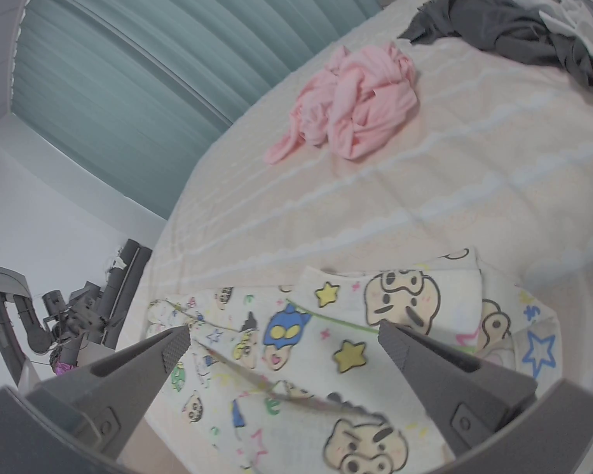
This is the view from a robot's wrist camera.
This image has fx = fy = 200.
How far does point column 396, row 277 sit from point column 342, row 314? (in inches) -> 1.8
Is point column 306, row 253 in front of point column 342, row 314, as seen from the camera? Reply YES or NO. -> NO.
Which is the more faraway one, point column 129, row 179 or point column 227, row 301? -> point column 129, row 179
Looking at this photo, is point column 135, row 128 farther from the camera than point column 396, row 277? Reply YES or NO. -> YES.
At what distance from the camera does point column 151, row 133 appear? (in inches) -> 51.9
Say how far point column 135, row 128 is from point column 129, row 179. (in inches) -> 26.3
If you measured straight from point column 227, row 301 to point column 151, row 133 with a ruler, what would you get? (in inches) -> 72.1
